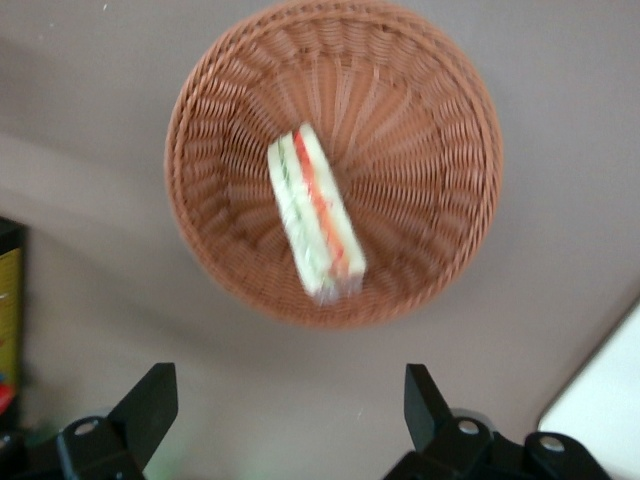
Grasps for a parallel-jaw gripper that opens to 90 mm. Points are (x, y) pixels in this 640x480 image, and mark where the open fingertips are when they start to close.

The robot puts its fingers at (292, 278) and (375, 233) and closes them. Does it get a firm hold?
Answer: Yes

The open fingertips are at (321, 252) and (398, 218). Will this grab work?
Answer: No

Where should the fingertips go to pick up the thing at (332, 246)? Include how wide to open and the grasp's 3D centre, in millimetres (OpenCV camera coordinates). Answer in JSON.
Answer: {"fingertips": [[284, 260], [376, 240]], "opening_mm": 75, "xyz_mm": [5, 5, 310]}

